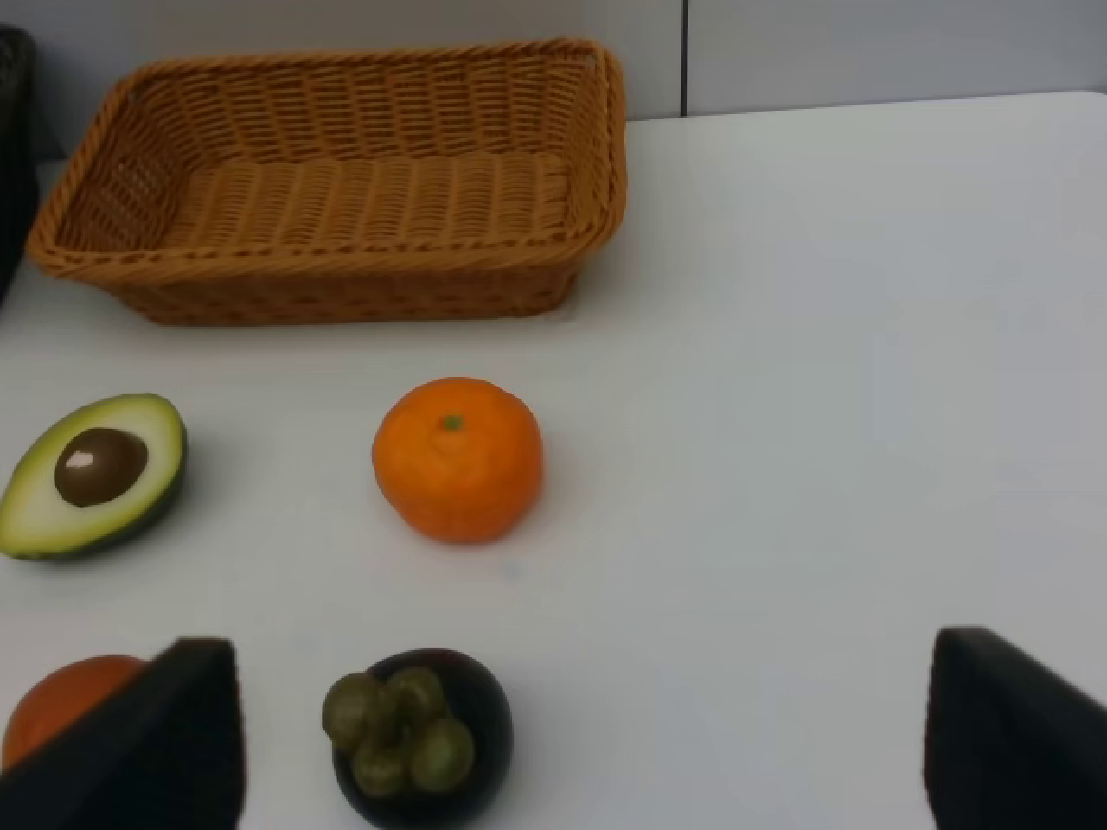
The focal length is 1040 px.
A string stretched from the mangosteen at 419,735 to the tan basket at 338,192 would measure 40.5 cm.
